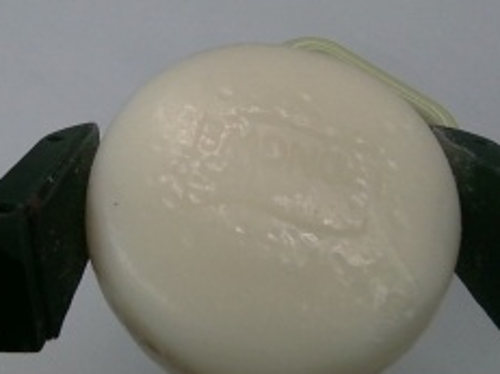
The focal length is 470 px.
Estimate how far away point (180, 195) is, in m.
0.076
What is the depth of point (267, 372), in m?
0.066
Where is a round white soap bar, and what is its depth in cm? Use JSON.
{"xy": [271, 219], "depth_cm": 7.4}
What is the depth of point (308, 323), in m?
0.068
